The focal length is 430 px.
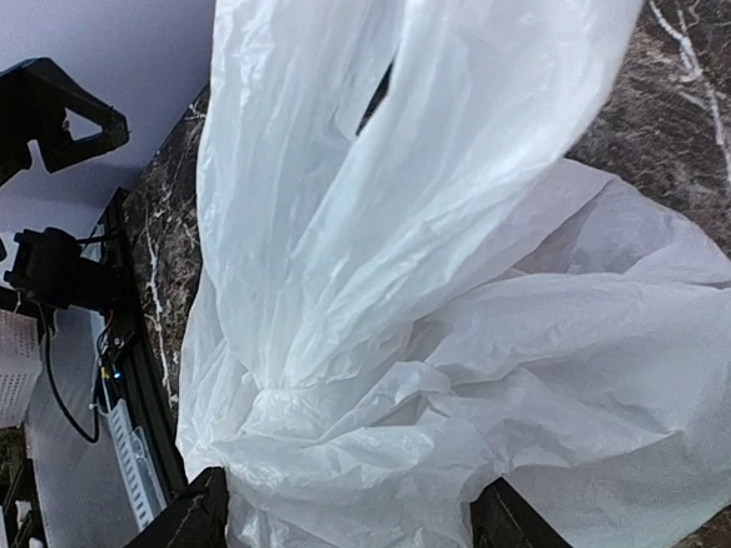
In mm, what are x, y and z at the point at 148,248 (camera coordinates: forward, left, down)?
(486, 270, -32)

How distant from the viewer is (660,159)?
0.654 ft

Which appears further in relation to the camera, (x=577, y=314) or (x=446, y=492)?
(x=577, y=314)

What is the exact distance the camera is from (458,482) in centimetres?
9.0

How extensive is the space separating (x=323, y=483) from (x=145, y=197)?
55.6cm

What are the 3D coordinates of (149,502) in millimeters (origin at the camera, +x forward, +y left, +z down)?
(354, 217, 232)

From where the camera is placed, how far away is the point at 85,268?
1.461ft

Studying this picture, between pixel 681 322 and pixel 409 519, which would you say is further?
pixel 681 322

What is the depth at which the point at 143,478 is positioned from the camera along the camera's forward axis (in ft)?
1.211

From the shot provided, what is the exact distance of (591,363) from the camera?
0.162 m

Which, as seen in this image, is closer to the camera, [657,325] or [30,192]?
[657,325]

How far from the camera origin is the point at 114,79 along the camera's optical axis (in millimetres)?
498

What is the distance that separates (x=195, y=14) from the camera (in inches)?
19.84

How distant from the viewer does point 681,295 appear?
0.154 m

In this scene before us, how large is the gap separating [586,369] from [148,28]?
0.637m

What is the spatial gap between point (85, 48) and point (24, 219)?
309 millimetres

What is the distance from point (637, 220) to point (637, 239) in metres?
0.011
